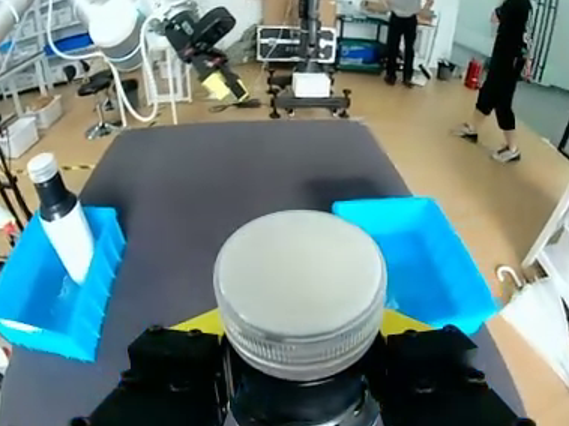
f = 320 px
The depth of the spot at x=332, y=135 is 30 inches.
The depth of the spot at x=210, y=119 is 99 inches.
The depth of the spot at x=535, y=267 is 51 inches.
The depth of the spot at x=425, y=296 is 16 inches.
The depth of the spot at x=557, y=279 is 42 inches.
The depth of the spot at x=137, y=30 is 19 inches.
